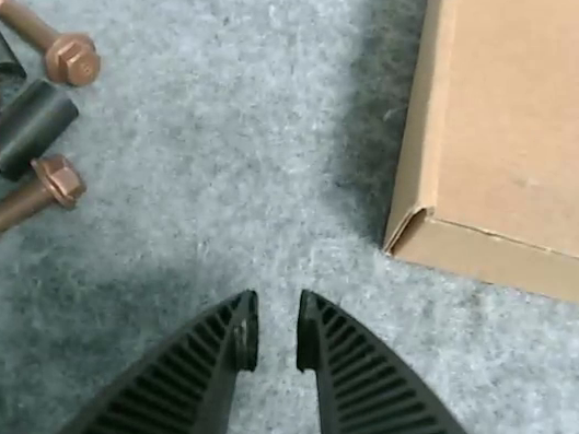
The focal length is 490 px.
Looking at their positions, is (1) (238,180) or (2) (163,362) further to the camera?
(1) (238,180)

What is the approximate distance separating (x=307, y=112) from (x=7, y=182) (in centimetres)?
10.9

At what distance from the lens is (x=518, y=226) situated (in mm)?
173

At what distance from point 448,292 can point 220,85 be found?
113 mm

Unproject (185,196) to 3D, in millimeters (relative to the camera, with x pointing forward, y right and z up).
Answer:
(172, -36, 7)

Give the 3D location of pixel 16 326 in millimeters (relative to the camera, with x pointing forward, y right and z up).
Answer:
(153, -83, -33)

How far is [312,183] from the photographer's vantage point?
177 millimetres

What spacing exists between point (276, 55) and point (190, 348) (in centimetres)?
13.2

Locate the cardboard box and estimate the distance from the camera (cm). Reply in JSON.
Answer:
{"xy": [511, 264], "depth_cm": 14.7}

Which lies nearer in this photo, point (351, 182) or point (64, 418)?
point (64, 418)

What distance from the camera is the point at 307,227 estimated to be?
17.1cm

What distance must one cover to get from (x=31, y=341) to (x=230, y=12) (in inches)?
5.68

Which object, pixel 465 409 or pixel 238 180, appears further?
pixel 238 180

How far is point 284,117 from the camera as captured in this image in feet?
0.613

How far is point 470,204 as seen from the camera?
0.175 metres

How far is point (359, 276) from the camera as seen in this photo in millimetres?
165

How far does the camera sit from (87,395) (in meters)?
0.147

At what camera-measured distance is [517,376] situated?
0.511ft
